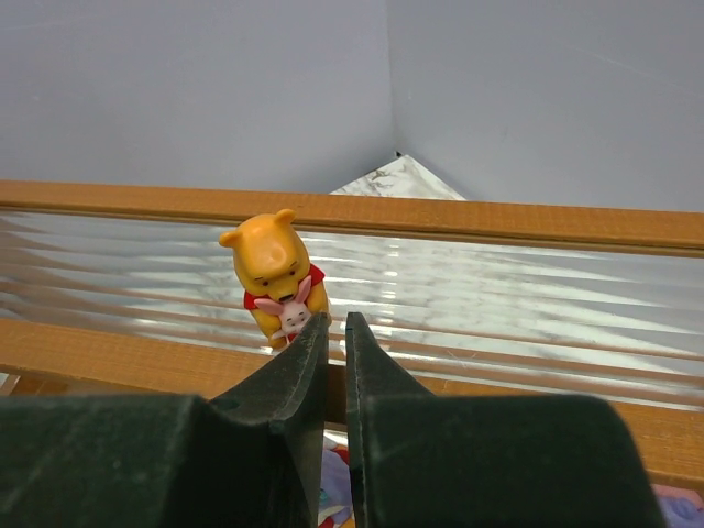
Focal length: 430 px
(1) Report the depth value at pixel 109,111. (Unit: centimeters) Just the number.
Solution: 45.1
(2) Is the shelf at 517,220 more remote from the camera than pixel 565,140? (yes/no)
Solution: No.
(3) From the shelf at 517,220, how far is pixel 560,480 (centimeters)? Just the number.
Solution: 16.0
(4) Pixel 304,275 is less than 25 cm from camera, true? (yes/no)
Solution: Yes.
